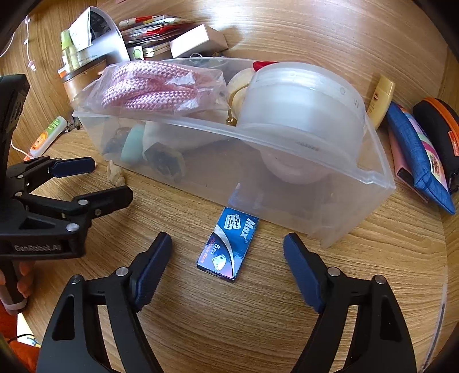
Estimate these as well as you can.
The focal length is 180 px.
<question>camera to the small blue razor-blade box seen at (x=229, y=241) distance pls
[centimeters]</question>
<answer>11.6 centimeters.</answer>
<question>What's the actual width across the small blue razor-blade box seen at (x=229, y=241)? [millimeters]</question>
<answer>27 millimeters.</answer>
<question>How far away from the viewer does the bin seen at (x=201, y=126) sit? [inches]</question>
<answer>3.1 inches.</answer>
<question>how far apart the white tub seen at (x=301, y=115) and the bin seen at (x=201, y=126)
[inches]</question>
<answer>1.8 inches.</answer>
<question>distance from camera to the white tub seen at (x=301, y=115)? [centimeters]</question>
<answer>6.0 centimeters.</answer>
